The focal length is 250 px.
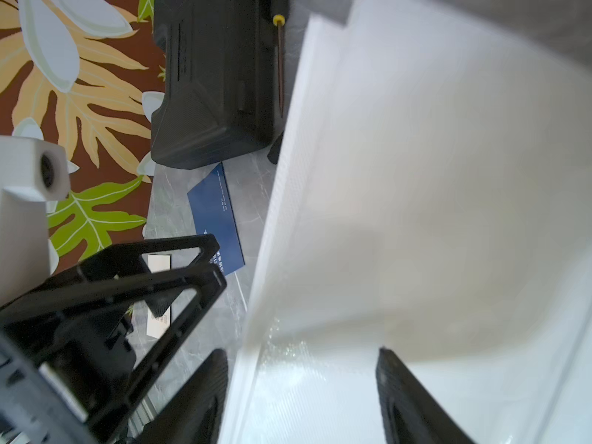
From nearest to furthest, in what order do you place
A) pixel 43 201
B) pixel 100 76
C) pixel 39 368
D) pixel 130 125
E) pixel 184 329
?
pixel 39 368
pixel 184 329
pixel 43 201
pixel 100 76
pixel 130 125

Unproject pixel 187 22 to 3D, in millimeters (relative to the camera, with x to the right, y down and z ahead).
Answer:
(-130, -223, 298)

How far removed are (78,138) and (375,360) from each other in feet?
1.881

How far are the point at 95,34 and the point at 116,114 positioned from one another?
12.0 centimetres

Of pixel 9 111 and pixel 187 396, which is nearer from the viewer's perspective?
pixel 187 396

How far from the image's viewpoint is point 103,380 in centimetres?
11.1

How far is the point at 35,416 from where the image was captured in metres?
0.100

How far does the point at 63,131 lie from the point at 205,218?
0.304 meters

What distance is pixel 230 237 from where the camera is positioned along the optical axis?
338 millimetres

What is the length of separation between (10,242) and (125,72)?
1.565ft

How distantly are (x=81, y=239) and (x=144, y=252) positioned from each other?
16.18 inches

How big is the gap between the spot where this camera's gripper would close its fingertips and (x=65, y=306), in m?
0.096

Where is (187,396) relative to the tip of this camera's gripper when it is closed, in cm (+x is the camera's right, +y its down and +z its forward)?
(-3.2, -0.5, -2.6)

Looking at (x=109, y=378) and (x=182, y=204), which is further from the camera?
(x=182, y=204)

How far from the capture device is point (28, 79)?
0.388m

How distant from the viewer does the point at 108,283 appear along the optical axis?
113mm

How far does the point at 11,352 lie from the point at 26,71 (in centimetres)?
49.6

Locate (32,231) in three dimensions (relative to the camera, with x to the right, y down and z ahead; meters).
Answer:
(-0.147, 0.005, 0.141)

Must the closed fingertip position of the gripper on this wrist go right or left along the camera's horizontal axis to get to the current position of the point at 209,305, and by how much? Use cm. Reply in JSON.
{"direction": "left", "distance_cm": 4.7}

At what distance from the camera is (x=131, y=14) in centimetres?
45.8

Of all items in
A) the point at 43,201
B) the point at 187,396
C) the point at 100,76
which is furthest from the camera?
the point at 100,76

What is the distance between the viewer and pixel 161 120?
1.093 feet

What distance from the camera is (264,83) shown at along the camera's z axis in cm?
27.4

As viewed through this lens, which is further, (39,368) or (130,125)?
(130,125)

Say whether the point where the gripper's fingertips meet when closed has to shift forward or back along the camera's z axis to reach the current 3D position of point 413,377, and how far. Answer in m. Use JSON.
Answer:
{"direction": "back", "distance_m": 0.020}

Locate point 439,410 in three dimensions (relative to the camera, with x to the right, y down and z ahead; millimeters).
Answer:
(38, 46, 65)

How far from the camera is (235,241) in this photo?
331 mm
